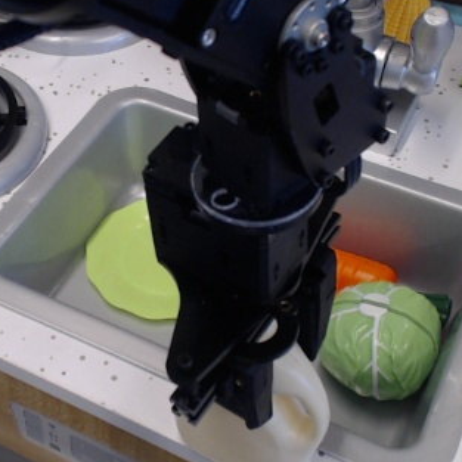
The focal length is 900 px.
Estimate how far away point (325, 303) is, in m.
0.336
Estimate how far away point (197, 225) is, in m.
0.286
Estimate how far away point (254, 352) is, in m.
0.300
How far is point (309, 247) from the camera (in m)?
0.308
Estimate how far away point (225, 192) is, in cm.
26.9
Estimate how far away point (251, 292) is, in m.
0.294
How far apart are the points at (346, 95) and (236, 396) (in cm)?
12.1
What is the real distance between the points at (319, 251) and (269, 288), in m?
0.045
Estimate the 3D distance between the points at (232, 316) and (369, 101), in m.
0.086
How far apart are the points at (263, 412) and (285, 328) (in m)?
0.047
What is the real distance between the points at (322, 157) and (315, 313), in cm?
11.1
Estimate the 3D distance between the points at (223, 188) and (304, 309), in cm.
9.5
